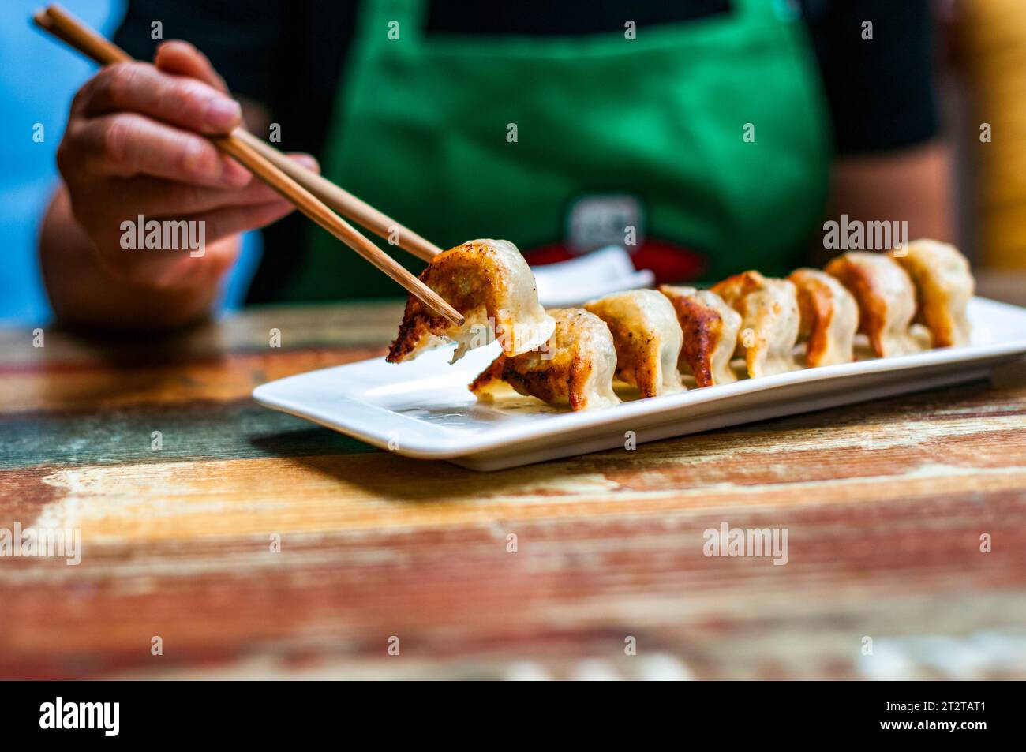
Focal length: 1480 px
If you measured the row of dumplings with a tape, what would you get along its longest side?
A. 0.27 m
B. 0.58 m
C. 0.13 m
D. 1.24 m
A.
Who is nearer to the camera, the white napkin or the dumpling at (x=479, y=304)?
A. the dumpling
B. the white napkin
A.
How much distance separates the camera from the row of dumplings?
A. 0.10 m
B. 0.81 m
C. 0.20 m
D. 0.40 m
B.
